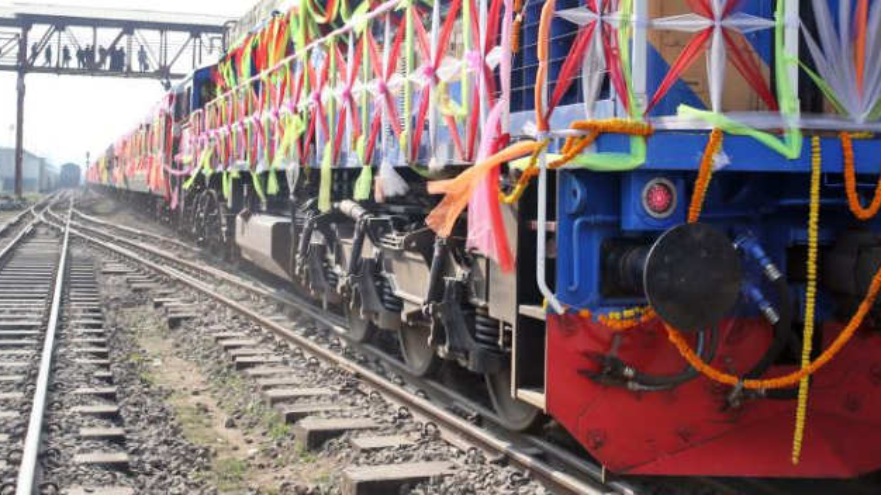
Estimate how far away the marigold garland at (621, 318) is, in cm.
432.4
